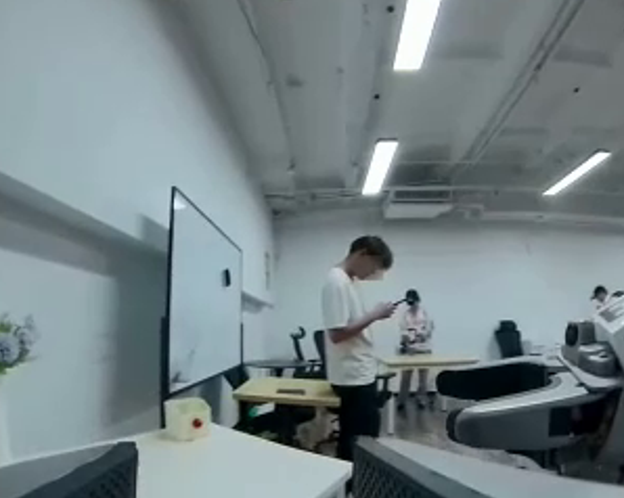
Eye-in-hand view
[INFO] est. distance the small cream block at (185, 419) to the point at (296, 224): 5.08 m.
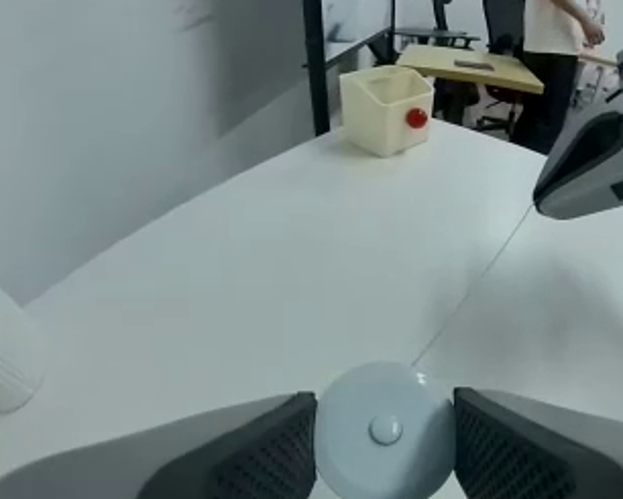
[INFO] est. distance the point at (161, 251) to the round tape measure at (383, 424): 0.33 m.
